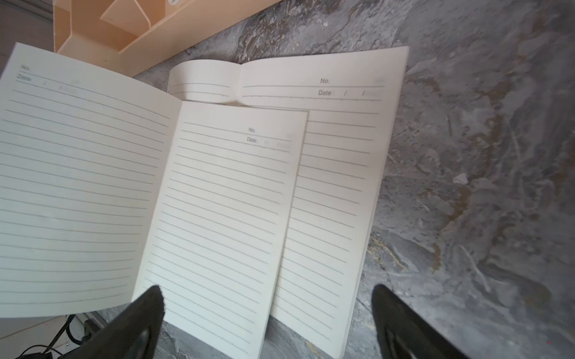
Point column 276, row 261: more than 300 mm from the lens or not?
no
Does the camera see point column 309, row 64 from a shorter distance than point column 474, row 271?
no
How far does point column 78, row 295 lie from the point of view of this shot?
186 mm
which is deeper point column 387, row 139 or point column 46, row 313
point column 46, row 313
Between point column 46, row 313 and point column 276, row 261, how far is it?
208 mm
